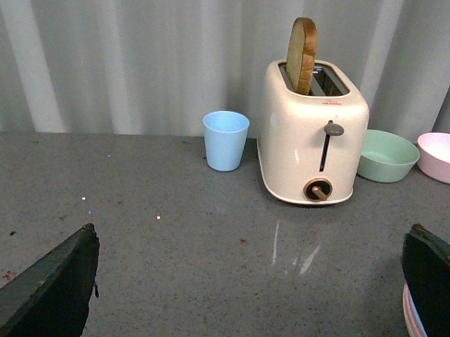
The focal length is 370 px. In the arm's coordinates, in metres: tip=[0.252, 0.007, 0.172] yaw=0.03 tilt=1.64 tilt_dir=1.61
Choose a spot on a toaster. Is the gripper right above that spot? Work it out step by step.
Toaster: pixel (311, 134)
Where the gripper would land: below the picture
Offset right in the picture ≈ 0.119 m
Offset up in the picture ≈ 0.366 m
Picture right, in the arm's axes = (cos(yaw), sin(yaw)) = (cos(0.03), sin(0.03)) = (1.000, 0.030)
Picture up, in the arm's axes = (-sin(yaw), cos(yaw)) = (-0.030, 1.000)
Move = offset right * picture right + offset up * picture up = 0.119 * (1.000, 0.030) + 0.366 * (-0.030, 1.000) = (0.108, 0.370) m
Target = tip + move = (0.252, 0.007) + (0.108, 0.370) = (0.360, 0.377) m
Distance to move = sqrt(0.108^2 + 0.370^2) = 0.385 m
Lined up (within 0.02 m)? 0.385 >= 0.02, so no
